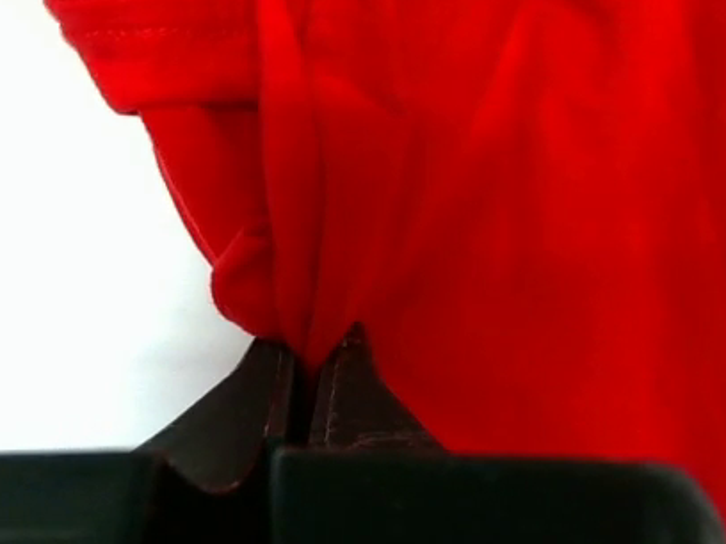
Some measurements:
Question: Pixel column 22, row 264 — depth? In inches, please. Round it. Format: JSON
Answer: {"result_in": 8}

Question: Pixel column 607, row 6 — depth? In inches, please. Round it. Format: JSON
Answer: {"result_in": 7}

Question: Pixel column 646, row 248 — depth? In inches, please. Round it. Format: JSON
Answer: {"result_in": 7}

